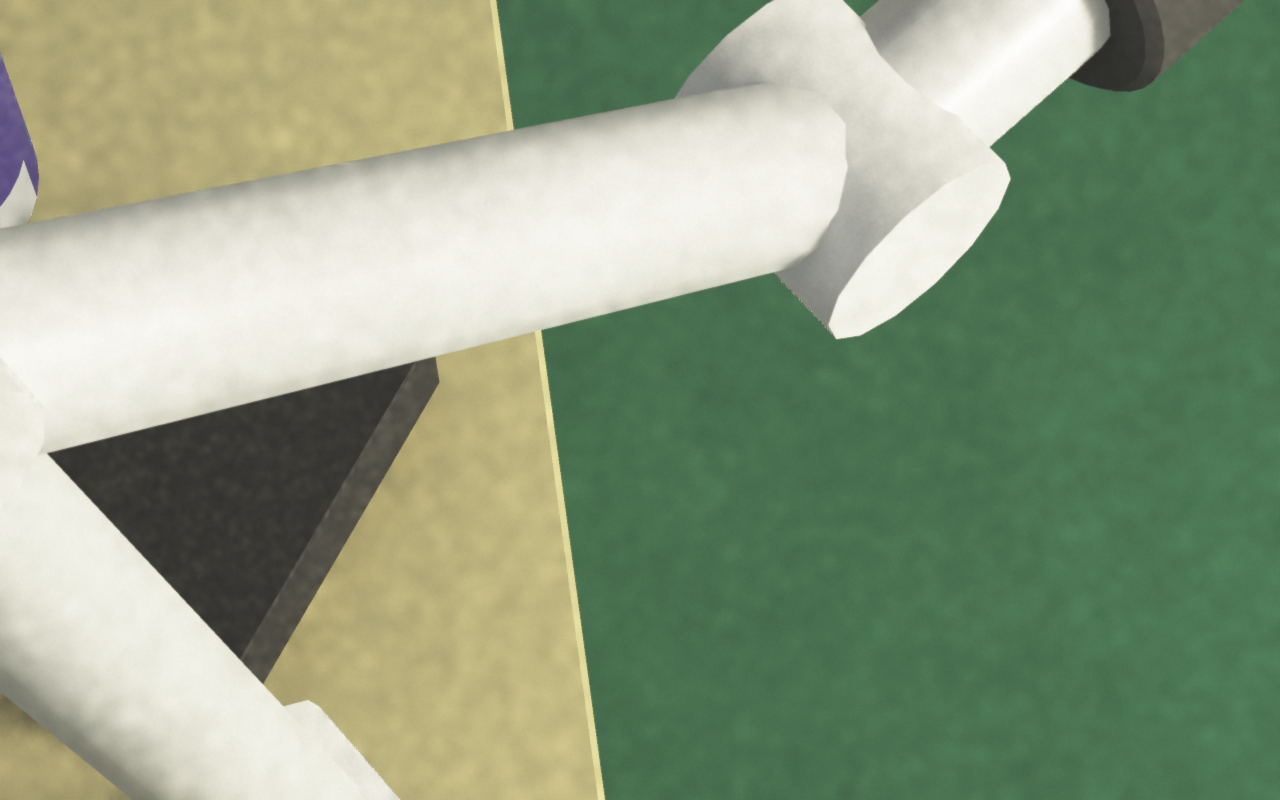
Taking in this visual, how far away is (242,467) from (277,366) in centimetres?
45.4

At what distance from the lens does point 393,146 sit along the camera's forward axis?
127.4 centimetres

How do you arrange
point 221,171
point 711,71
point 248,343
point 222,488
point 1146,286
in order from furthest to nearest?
point 1146,286, point 221,171, point 222,488, point 711,71, point 248,343

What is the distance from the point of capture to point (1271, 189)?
6.370ft

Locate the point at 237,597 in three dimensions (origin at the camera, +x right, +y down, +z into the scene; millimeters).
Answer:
(-120, 59, 1176)

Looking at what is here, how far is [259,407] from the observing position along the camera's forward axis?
1.200 meters

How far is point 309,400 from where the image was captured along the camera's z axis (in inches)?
47.26

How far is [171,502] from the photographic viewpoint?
1188 mm

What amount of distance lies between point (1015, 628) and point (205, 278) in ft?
3.830

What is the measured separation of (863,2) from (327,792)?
104.0 centimetres

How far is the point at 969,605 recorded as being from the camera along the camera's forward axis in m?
1.860

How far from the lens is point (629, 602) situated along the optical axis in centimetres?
186.3

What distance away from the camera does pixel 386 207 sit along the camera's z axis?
763 mm

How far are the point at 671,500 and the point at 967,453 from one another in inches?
5.66

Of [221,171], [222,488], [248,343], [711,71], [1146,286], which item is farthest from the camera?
[1146,286]

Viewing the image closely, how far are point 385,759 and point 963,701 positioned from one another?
2.255 feet

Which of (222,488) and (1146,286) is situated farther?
(1146,286)

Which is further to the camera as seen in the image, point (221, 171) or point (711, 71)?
point (221, 171)

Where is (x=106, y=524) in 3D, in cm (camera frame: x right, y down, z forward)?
(-10.9, 2.5, 80.5)

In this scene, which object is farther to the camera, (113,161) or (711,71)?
(113,161)

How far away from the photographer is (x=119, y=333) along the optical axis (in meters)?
0.707

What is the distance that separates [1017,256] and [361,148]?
711 millimetres

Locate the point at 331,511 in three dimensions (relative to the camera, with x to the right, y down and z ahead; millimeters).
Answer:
(-93, 34, 1188)
